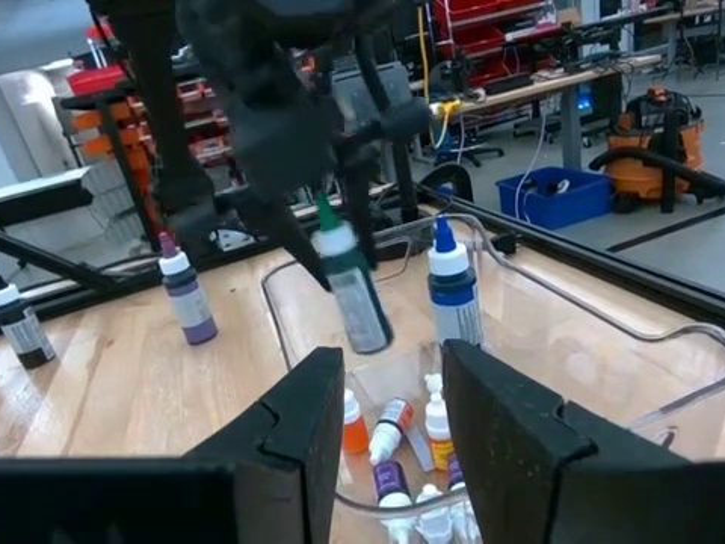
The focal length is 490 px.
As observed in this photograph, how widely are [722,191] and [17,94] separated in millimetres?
4811

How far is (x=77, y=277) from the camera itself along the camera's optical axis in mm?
686

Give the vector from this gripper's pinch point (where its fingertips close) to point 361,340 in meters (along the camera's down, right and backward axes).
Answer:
(0.030, -0.008, -0.237)

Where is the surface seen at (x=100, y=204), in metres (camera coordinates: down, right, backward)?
(-0.363, -1.416, -2.589)

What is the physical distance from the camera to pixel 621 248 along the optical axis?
2.33m

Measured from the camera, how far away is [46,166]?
3927 millimetres

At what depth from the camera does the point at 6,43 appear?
142.30 inches

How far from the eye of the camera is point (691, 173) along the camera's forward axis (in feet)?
8.16

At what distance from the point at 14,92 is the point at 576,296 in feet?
15.17

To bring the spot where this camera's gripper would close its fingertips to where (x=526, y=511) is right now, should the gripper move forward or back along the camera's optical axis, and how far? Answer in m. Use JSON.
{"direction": "back", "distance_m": 0.040}

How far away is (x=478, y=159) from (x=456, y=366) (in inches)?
148.96

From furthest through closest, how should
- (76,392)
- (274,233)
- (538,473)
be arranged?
(76,392)
(274,233)
(538,473)

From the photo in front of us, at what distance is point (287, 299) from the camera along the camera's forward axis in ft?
1.84

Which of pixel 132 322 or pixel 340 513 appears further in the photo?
pixel 132 322

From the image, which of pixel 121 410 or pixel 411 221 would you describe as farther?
pixel 411 221

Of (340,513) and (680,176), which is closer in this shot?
(340,513)

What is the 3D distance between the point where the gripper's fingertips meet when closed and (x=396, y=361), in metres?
0.29

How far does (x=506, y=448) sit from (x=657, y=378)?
0.30m

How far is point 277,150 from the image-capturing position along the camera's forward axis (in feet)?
0.82

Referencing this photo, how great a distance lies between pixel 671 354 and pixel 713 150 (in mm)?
3692

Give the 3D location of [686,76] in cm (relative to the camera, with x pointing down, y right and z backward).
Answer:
(-194.4, 321.7, -493.5)

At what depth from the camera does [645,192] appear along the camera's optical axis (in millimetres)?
2584

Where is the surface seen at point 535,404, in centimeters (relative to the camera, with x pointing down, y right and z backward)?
(2.0, 2.6, -7.4)

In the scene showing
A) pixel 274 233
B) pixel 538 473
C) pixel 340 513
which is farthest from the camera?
pixel 274 233

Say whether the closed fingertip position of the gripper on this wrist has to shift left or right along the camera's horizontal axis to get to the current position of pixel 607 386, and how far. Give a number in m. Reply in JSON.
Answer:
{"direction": "right", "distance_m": 0.152}

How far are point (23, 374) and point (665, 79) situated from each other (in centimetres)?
557.4

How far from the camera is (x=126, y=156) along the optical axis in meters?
2.27
